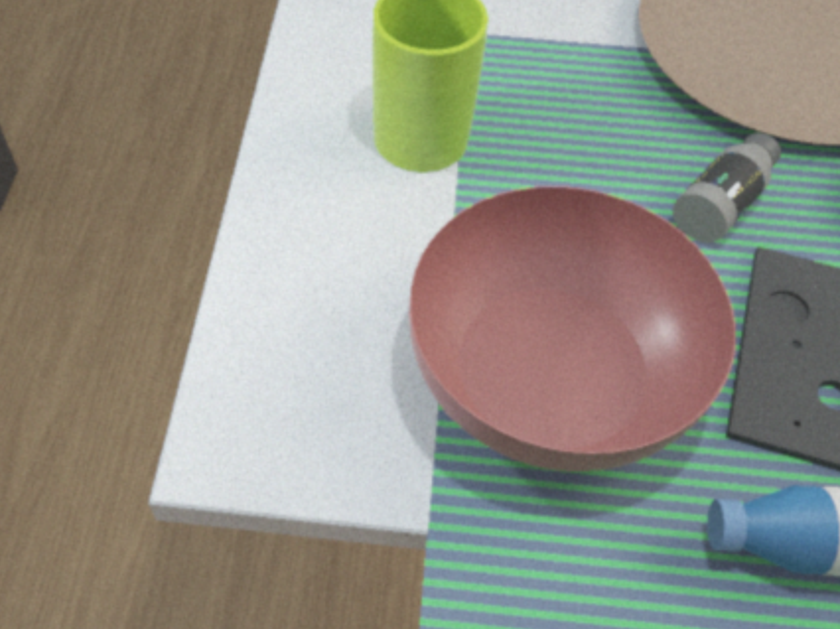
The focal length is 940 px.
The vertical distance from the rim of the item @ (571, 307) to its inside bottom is 6.8 centimetres.
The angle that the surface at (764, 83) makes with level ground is 0 degrees.
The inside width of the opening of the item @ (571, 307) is 20.1 centimetres.
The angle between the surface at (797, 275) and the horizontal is 0 degrees.
